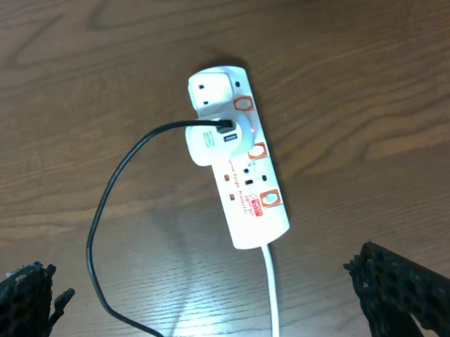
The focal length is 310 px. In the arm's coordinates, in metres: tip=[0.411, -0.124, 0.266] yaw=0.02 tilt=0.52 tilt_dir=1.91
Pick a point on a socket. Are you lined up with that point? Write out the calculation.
Socket: pixel (236, 169)
Spot straight below the gripper: (231, 213)
Offset right in the picture: about 0.006 m
Offset up in the picture: about 0.048 m
Picture right, in the arm's axes = (cos(yaw), sin(yaw)) = (cos(0.02), sin(0.02)) = (1.000, 0.020)
Picture up, in the arm's axes = (-sin(yaw), cos(yaw)) = (-0.020, 1.000)
Move = offset right * picture right + offset up * picture up = 0.006 * (1.000, 0.020) + 0.048 * (-0.020, 1.000) = (0.005, 0.048) m
New position = tip + move = (0.411, -0.124) + (0.005, 0.048) = (0.416, -0.076) m
Length of the move = sqrt(0.005^2 + 0.048^2) = 0.048 m
Lined up (within 0.02 m)? 0.048 >= 0.02, so no
